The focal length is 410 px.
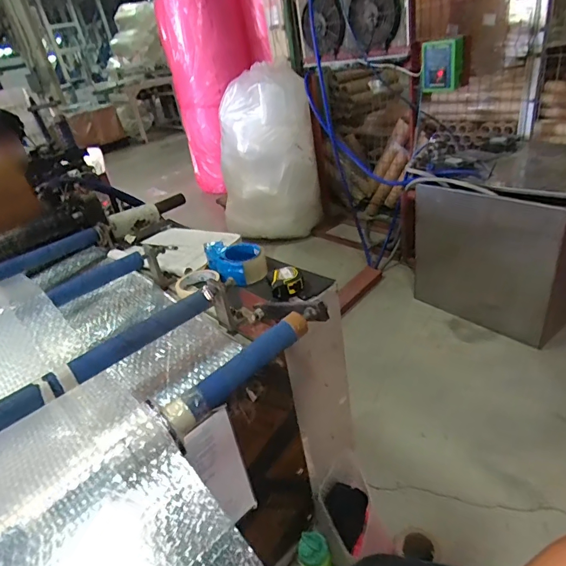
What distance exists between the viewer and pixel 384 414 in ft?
4.782

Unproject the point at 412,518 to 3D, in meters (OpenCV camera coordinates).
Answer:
(0.361, 0.657, 1.145)

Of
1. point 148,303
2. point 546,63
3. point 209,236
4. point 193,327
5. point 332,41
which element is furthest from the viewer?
point 332,41

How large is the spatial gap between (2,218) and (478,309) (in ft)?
6.630

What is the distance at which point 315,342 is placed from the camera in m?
0.851

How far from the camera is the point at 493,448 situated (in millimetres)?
1283

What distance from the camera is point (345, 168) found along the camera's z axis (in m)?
2.752

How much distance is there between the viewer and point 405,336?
1.780 m

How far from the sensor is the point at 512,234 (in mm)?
1642

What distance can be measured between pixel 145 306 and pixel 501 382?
126.6cm

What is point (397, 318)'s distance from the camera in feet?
6.160

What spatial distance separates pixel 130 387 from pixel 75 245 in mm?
555

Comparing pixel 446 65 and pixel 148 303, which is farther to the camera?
pixel 446 65

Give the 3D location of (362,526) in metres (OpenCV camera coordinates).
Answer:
(0.193, 0.594, 1.002)

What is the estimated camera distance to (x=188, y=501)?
41.4cm

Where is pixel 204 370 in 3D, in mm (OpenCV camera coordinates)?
(-125, 140, 653)

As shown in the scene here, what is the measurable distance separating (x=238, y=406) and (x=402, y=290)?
1.547 meters

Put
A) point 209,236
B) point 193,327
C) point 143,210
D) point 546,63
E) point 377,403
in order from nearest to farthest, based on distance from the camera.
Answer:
point 193,327, point 209,236, point 143,210, point 377,403, point 546,63

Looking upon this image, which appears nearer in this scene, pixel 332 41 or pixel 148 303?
pixel 148 303

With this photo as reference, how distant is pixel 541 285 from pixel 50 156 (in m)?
1.949

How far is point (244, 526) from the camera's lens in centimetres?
82.5

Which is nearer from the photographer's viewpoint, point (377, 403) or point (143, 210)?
point (143, 210)

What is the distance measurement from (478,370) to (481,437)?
0.294 m
